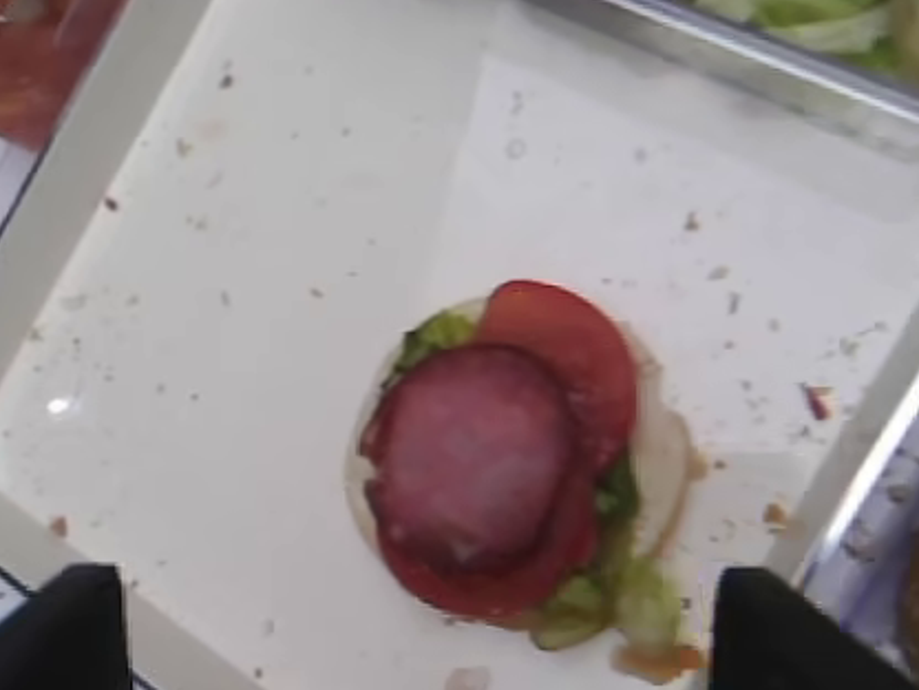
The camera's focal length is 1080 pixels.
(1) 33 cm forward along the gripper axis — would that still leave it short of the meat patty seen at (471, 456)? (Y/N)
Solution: N.
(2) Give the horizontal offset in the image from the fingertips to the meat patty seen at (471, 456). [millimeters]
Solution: right by 14
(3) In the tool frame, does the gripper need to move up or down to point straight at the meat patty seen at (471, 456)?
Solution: down
